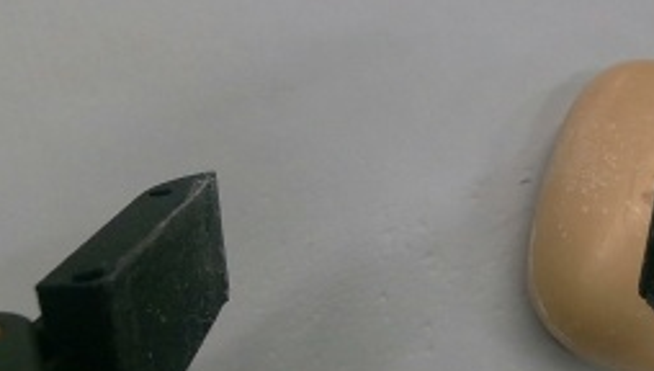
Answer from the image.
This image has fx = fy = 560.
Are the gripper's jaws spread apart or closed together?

Spread apart

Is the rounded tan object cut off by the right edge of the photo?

Yes, the tan object runs past the right edge.

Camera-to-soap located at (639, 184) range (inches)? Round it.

5

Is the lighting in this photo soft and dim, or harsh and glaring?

Soft and dim

